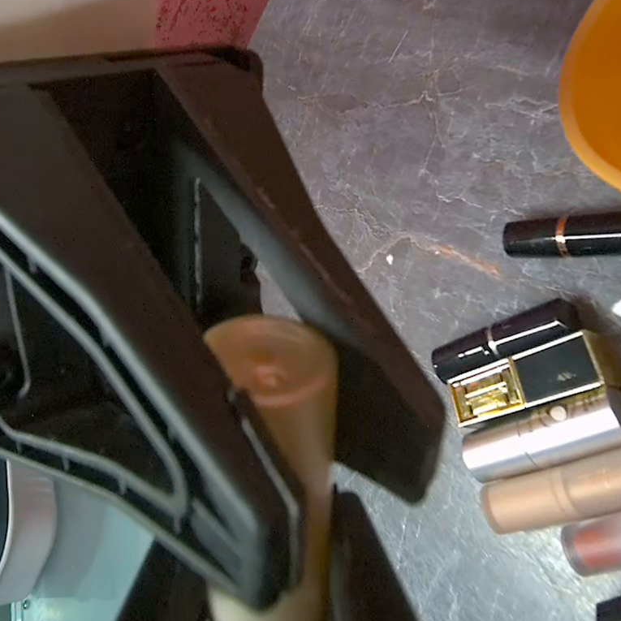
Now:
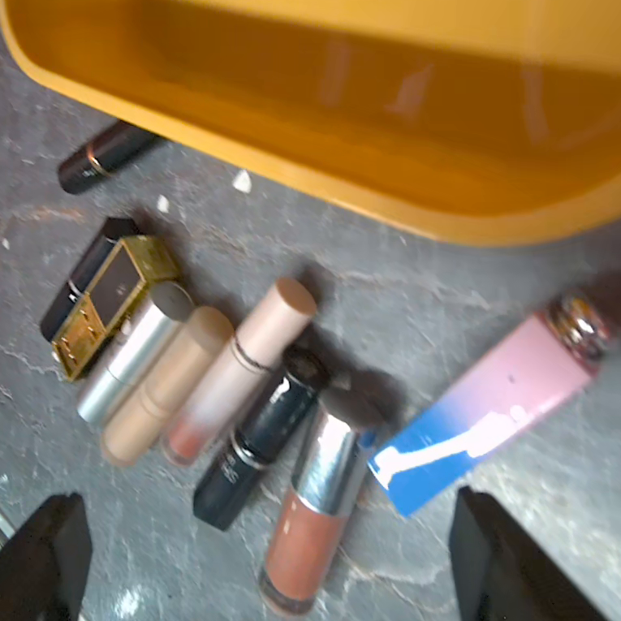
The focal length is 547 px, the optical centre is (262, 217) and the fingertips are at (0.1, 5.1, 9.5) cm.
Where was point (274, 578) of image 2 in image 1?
out of view
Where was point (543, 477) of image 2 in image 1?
out of view
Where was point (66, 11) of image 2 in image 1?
[620, 89]
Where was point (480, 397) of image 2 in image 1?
out of view
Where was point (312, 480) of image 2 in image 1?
out of view
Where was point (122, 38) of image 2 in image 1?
out of view
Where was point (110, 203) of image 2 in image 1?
[543, 277]
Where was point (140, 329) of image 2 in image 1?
[577, 423]
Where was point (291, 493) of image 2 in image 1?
out of view
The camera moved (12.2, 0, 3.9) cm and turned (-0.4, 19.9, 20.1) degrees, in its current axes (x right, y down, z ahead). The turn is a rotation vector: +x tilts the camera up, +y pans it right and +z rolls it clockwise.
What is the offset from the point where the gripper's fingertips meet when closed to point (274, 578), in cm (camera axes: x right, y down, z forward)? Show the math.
In image 1: out of view, so can't triangulate
Estimated depth ~ 19.5 cm
Right of the camera ~ 0.4 cm
Down from the camera ~ 12.0 cm
From the fingertips = (right, down, depth) - fingertips = (0.4, 12.0, 19.5) - (0.1, 5.1, 9.5) = (0.3, 6.9, 10.0) cm
Between the fingers? no
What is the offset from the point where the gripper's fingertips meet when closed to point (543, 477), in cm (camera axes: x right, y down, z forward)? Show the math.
In image 1: out of view, so can't triangulate
Estimated depth ~ 16.1 cm
Right of the camera ~ 8.3 cm
Down from the camera ~ 7.2 cm
From the fingertips = (right, down, depth) - fingertips = (8.3, 7.2, 16.1) - (0.1, 5.1, 9.5) = (8.2, 2.1, 6.6) cm
Between the fingers? no
